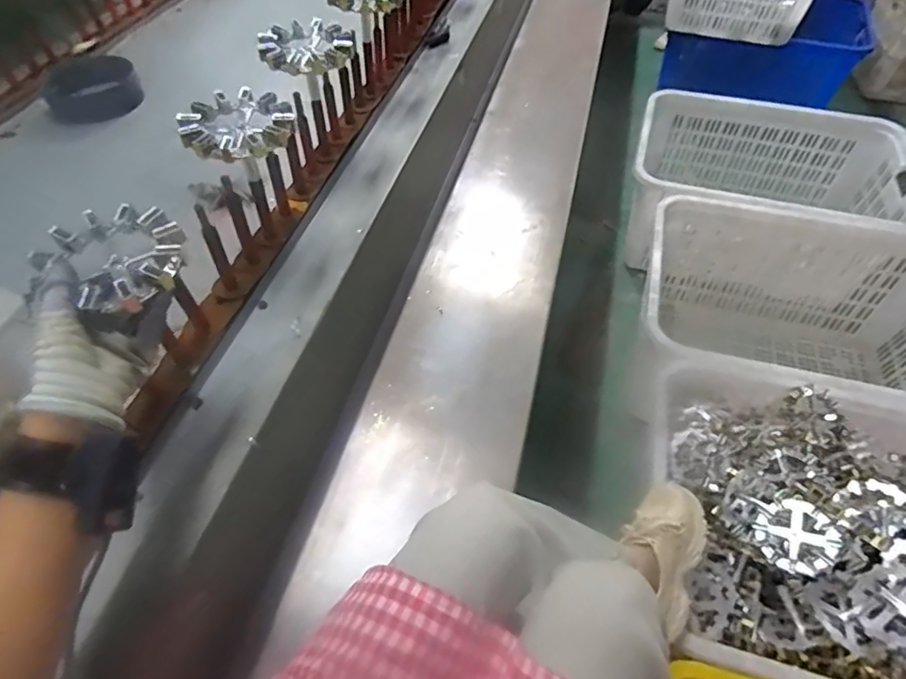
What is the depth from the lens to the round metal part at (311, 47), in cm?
75.4
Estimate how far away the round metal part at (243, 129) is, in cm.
62.9
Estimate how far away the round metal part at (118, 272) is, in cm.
47.8
